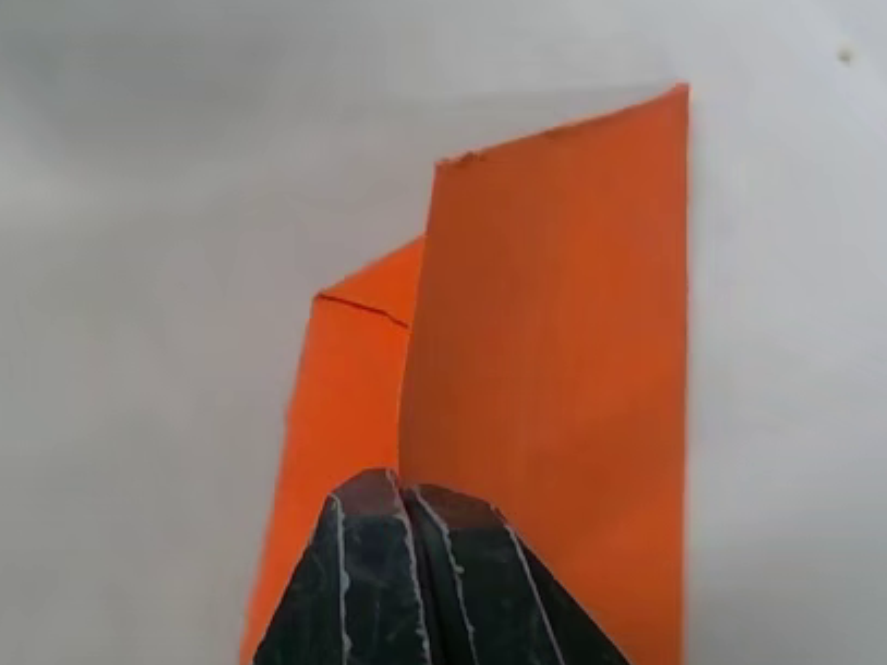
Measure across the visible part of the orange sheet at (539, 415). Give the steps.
Real size: about 6.2 cm
Opposite edges: (291, 412), (683, 417)
Size in pixels = sqrt((683 - 291)^2 + (417 - 412)^2) = 392 px
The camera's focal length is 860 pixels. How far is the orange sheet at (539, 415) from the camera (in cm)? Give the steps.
Depth = focal length * real size / size in pixels = 860 * 6.2 / 392 = 13.6 cm
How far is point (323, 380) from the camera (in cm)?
12.8
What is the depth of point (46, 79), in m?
0.153
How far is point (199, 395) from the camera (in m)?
0.131
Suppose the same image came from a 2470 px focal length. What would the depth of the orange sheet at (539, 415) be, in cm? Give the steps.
Depth = focal length * real size / size in pixels = 2470 * 6.2 / 392 = 39.1 cm
